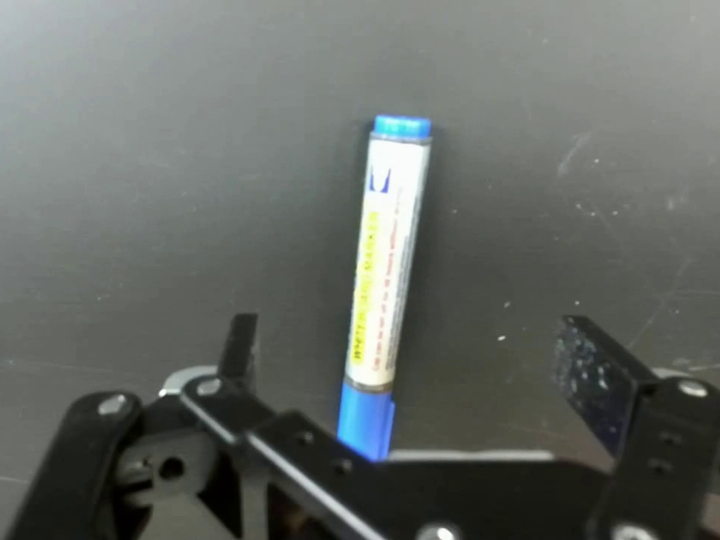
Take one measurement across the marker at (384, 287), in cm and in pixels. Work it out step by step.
Physical size ~ 1.7 cm
Endpoints: (354, 283), (406, 290)
Size in pixels = sqrt((406 - 354)**2 + (290 - 283)**2) = 52 px
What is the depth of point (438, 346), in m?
0.204
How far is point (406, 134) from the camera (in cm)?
16.2
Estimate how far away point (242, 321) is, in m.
0.148
